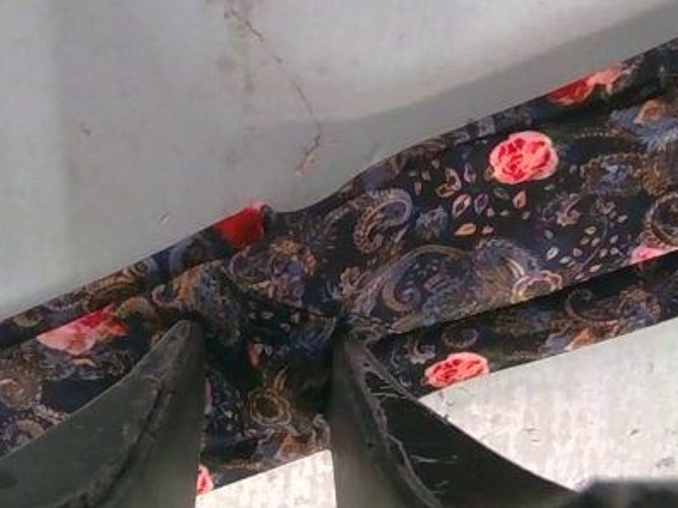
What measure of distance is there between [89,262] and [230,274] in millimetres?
30

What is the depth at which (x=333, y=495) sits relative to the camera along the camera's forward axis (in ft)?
0.545

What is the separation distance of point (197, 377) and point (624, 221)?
0.087m

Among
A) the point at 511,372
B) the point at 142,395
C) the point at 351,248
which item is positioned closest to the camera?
the point at 142,395

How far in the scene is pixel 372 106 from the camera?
0.150 meters

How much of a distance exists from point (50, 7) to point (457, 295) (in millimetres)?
96

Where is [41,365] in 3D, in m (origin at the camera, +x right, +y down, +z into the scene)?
(-0.060, 0.022, 0.143)

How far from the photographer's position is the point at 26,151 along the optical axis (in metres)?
0.141

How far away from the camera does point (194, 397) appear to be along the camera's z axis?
5.32 inches

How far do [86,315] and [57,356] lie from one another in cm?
1.0

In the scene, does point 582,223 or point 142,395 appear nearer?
point 142,395

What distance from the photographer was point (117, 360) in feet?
0.476

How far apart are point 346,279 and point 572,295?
1.84 inches

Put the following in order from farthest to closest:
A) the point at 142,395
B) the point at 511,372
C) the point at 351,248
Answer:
the point at 511,372, the point at 351,248, the point at 142,395

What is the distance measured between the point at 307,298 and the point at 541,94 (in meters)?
0.063

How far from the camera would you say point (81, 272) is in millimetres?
148

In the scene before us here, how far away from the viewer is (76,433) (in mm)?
93

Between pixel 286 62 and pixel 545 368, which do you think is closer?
pixel 286 62

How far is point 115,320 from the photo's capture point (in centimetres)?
14.4

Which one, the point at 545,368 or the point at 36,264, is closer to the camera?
the point at 36,264

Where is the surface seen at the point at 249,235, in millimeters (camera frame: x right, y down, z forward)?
(-19, -4, 148)

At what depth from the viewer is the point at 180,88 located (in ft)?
0.470

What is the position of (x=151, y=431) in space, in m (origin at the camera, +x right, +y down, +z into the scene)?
(-0.027, 0.025, 0.101)
